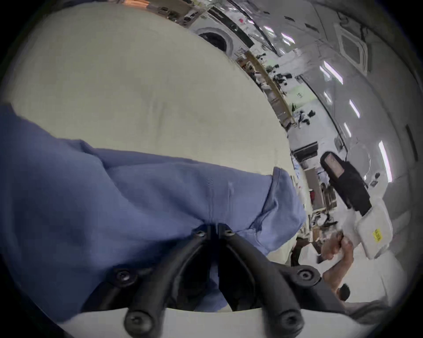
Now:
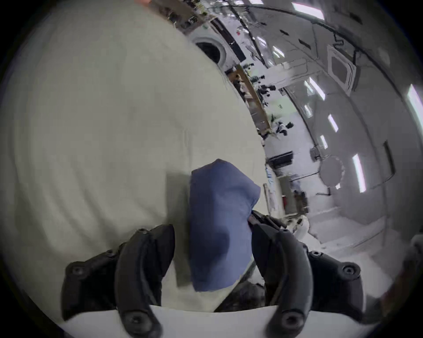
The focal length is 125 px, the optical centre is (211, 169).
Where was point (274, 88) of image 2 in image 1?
[290, 76]
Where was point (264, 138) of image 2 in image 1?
[287, 129]
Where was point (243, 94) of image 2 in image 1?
[260, 85]
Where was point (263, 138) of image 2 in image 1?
[286, 129]
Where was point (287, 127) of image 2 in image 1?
[309, 116]
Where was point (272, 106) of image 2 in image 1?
[291, 95]
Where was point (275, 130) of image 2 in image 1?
[298, 120]
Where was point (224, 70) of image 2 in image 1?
[233, 58]
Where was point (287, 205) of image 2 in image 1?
[315, 199]
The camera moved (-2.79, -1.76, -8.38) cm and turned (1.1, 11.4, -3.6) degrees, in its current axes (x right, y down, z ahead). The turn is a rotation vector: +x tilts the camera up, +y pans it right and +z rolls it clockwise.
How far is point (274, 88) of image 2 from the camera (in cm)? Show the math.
Match in image 1: (290, 76)
Lens distortion: too large to triangulate
Depth ≈ 348.7 cm
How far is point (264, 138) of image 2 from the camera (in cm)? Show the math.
Match in image 1: (287, 129)
Lens distortion: too large to triangulate
Depth ≈ 408.6 cm
